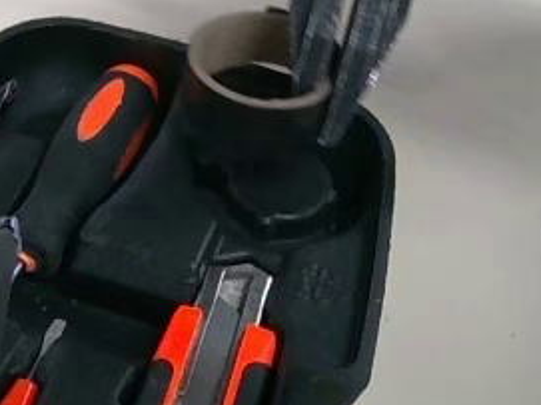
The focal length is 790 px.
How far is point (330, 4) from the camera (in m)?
0.228
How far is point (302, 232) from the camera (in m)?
0.233
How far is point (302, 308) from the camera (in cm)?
21.0
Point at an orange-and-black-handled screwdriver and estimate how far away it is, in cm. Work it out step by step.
Position in the image: (98, 138)
Opposite edges: (49, 146), (111, 187)
Size in pixels = sqrt((111 - 49)^2 + (187 - 146)^2) = 74 px
Actual size ≈ 2.3 cm
Distance = focal length * actual size / size in pixels = 790 * 2.3 / 74 = 24.6 cm
